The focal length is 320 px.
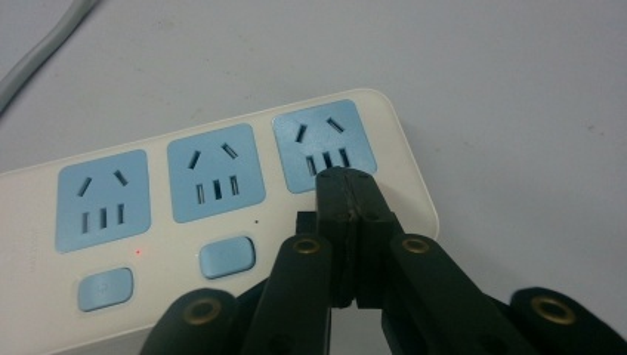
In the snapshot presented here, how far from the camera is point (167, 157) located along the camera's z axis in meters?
0.123

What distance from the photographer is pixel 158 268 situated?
4.26 inches

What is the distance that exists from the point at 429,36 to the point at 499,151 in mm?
75

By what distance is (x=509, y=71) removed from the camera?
0.166 m

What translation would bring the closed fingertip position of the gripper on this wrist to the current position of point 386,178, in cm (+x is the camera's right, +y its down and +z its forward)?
(1.8, -0.6, 0.5)

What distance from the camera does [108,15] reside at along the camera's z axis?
19.6cm

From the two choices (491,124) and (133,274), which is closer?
(133,274)

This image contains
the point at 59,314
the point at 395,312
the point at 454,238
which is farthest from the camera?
the point at 454,238

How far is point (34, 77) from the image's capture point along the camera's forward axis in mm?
180

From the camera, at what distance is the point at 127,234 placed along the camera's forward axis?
11.3cm

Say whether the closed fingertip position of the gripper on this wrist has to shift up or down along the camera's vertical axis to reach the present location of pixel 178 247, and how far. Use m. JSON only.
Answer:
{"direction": "down", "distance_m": 0.018}

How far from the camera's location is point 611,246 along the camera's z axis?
13.2 centimetres

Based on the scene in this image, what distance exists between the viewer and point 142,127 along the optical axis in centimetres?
16.3

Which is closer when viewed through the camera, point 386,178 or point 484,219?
point 386,178

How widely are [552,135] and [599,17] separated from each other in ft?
0.280

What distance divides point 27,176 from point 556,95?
239 millimetres

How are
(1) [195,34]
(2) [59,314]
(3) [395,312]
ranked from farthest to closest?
(1) [195,34] > (2) [59,314] > (3) [395,312]

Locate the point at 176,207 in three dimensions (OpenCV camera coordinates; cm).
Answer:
(-4.9, 1.1, 11.6)

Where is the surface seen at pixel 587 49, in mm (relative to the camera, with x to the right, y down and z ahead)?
(146, -68, 169)

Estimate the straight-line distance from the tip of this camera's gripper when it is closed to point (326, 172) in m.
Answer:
0.010

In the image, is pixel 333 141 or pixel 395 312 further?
pixel 333 141

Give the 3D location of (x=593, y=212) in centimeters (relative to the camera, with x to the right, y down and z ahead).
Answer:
(12.1, 1.5, 13.7)

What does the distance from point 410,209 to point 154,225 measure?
9.0cm

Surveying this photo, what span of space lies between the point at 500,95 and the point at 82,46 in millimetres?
234

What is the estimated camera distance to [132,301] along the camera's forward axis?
10.5cm

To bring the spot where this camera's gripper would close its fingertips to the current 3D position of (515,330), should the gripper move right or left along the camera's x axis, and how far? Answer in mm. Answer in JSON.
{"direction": "right", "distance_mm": 22}

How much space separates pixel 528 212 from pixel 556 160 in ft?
0.100
